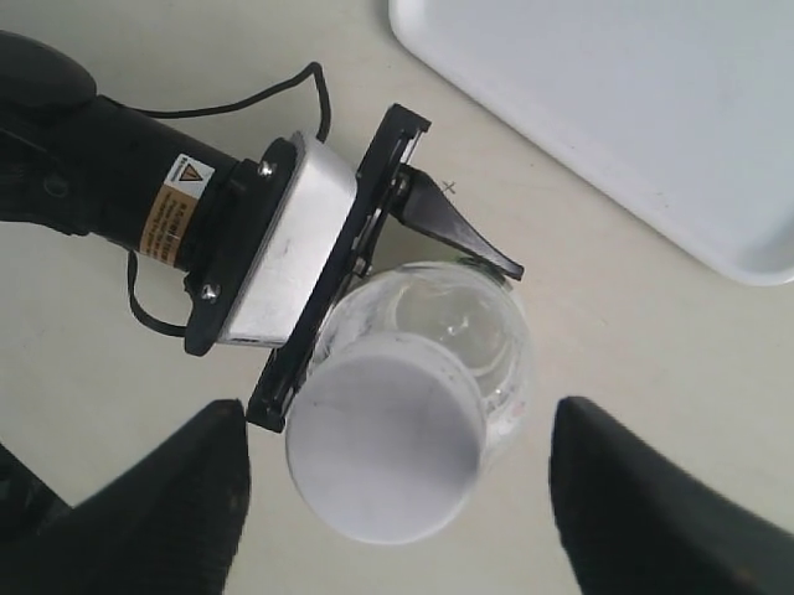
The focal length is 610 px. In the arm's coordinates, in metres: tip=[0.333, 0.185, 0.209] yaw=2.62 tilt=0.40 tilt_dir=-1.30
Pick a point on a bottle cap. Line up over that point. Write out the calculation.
Bottle cap: pixel (383, 453)
Spot straight below the gripper: (403, 445)
Gap right in the image ~ -0.003 m
Gap up in the image ~ -0.001 m
Image right, in the arm's axes = (cos(yaw), sin(yaw)) = (cos(2.62), sin(2.62)) = (-0.867, 0.498)
Image up, in the arm's axes = (-sin(yaw), cos(yaw)) = (-0.498, -0.867)
Move = gap right * image right + gap up * image up = -0.003 * (-0.867, 0.498) + (-0.001) * (-0.498, -0.867) = (0.003, -0.001) m
Goal = tip + move = (0.333, 0.185) + (0.003, -0.001) = (0.336, 0.184) m
Length of the move = sqrt(0.003**2 + (-0.001)**2) = 0.003 m
Lined up before moving (within 0.02 m)? 0.003 < 0.02, so yes
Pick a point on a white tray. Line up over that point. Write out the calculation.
White tray: pixel (646, 124)
Spot straight below the gripper: (403, 445)
Gap right in the image ~ 0.066 m
Gap up in the image ~ 0.099 m
Image right, in the arm's axes = (cos(yaw), sin(yaw)) = (cos(2.62), sin(2.62)) = (-0.867, 0.498)
Image up, in the arm's axes = (-sin(yaw), cos(yaw)) = (-0.498, -0.867)
Move = gap right * image right + gap up * image up = 0.066 * (-0.867, 0.498) + 0.099 * (-0.498, -0.867) = (-0.107, -0.053) m
Goal = tip + move = (0.333, 0.185) + (-0.107, -0.053) = (0.226, 0.132) m
Length of the move = sqrt((-0.107)**2 + (-0.053)**2) = 0.119 m
Lined up before moving (within 0.02 m)? 0.119 >= 0.02, so no
